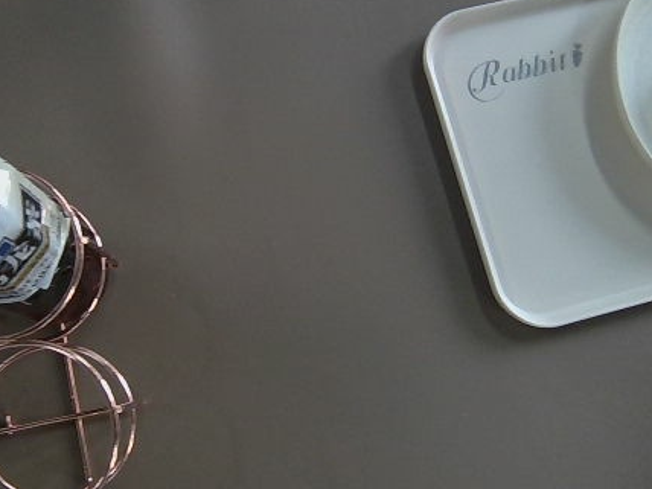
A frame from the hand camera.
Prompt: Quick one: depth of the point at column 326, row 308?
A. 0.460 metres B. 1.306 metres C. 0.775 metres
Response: A

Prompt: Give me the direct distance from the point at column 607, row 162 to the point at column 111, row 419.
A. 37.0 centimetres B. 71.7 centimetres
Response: A

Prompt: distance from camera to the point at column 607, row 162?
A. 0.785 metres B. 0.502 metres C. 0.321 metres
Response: B

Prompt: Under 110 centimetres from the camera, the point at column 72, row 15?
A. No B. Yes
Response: B

